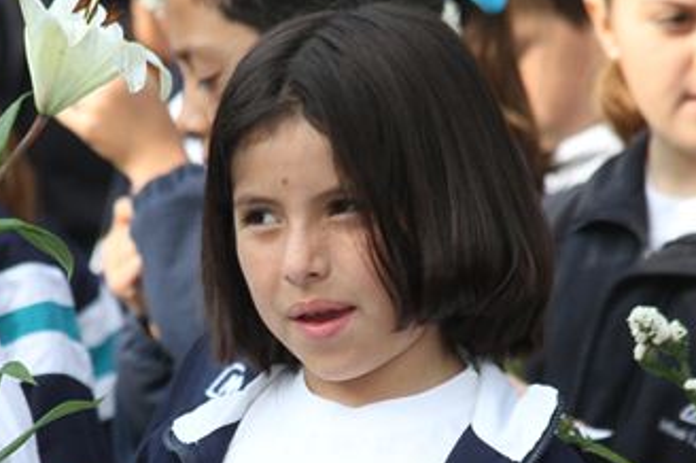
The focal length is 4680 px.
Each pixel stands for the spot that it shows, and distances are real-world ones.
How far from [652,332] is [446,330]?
0.45m

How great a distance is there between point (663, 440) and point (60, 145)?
387 centimetres

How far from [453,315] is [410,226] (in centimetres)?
16

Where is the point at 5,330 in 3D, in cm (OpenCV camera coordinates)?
(-52, 15, 711)

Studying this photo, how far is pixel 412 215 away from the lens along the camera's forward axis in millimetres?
5238

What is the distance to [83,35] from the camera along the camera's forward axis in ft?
15.9

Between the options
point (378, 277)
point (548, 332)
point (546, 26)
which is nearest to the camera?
point (378, 277)

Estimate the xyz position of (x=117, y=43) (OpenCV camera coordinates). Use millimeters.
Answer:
(-241, -197, 4911)

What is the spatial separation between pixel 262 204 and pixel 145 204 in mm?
2188

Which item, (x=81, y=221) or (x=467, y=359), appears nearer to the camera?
(x=467, y=359)

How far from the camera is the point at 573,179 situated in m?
8.89

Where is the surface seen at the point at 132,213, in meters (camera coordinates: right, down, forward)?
(-0.35, -0.03, 7.61)

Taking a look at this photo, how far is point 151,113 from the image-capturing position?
781 centimetres

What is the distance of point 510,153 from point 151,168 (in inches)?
97.1

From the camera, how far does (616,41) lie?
25.5ft

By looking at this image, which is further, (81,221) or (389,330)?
(81,221)

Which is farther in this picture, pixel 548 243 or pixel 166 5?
pixel 166 5

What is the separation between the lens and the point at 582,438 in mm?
4940

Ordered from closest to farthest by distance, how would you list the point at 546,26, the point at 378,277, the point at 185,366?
the point at 378,277 → the point at 185,366 → the point at 546,26

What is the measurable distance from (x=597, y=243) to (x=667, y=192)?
152 mm

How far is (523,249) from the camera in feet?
17.5

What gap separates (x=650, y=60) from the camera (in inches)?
294

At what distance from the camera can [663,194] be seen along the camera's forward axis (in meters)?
7.59
